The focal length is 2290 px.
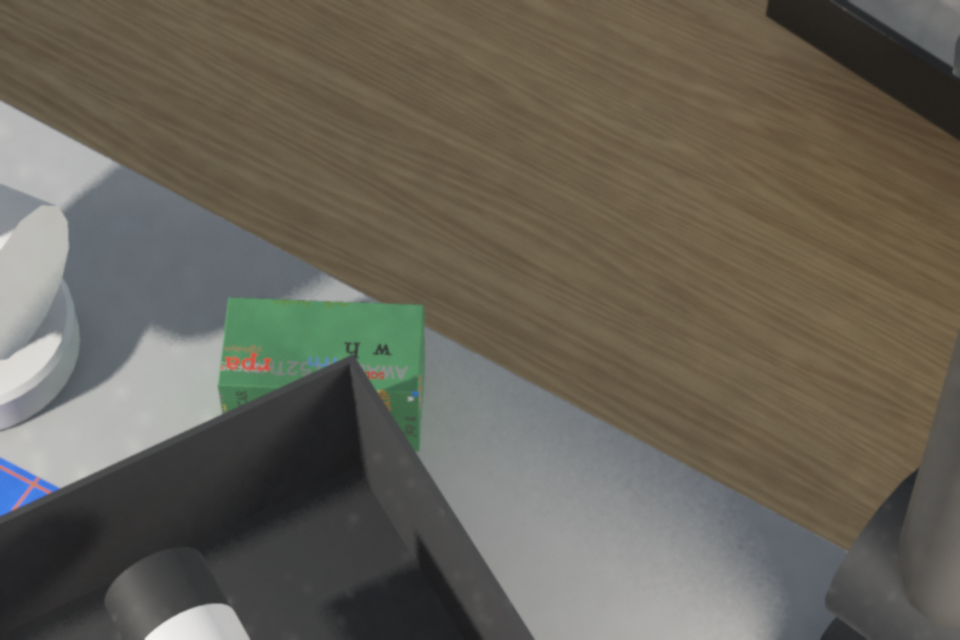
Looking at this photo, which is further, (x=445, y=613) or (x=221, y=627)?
(x=445, y=613)

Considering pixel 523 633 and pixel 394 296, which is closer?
pixel 523 633

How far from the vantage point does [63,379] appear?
4.746ft

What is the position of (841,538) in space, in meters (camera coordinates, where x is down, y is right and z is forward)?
(0.205, 0.340, 2.149)

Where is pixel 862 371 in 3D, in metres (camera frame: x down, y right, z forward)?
(0.051, 0.377, 2.254)

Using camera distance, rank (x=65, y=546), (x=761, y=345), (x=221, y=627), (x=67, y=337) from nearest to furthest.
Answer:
(x=221, y=627), (x=65, y=546), (x=67, y=337), (x=761, y=345)

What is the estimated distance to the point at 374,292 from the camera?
2.302 m

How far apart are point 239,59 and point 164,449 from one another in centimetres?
123.5

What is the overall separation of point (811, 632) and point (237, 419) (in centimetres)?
36.5

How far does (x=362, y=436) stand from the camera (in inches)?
54.09

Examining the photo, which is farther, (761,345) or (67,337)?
(761,345)

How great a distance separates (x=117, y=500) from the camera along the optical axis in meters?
1.308

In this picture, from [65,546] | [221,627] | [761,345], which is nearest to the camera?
[221,627]

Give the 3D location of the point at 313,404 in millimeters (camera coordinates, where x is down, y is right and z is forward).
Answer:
(50, -98, 1339)

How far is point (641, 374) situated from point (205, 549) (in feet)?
3.036

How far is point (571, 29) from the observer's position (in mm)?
2501

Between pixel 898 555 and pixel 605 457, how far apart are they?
287mm

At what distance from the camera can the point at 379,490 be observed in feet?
4.571

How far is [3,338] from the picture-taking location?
1370 millimetres

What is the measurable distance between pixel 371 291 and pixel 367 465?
91.7 cm

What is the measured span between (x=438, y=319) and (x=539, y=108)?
0.292 meters

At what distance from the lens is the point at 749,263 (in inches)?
91.60

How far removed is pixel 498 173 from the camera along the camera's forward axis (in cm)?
238.9
